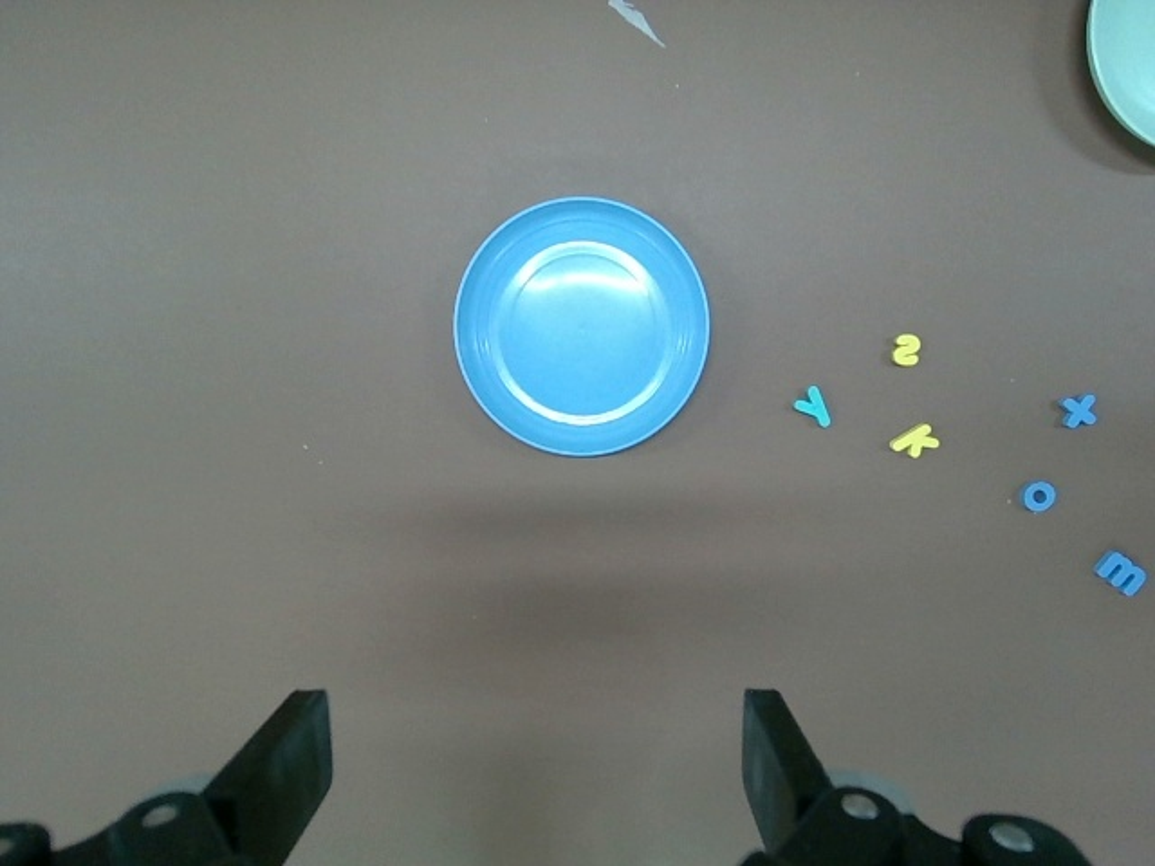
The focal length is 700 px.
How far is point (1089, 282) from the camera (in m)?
0.55
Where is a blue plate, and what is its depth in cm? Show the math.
Pixel: (583, 311)
Endpoints: (582, 199), (582, 455)
Apparent span = 455 - 199 = 256 px
Actual span ~ 19.7 cm
Distance = focal length * actual span / apparent span = 700 * 19.7 / 256 = 53.9 cm
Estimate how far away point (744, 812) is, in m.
0.61
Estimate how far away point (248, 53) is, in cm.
54.4
